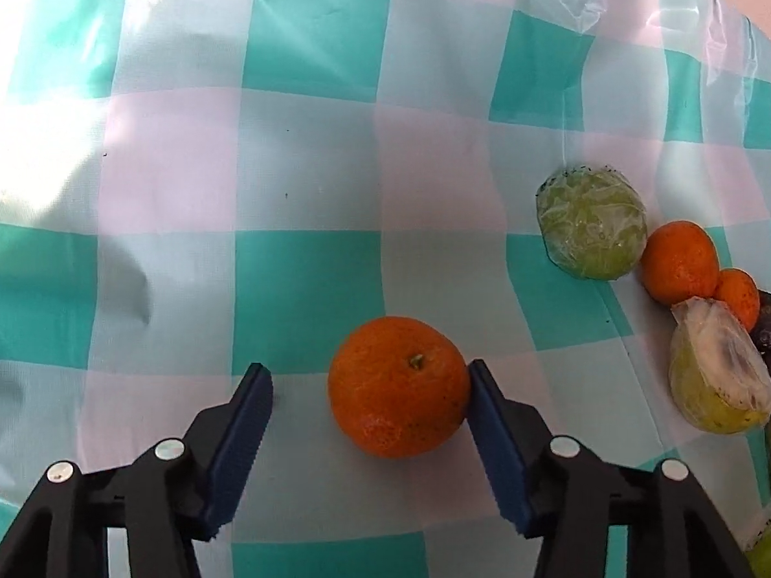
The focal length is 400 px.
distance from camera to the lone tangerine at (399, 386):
9.9 centimeters
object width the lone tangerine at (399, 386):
4.1 centimeters
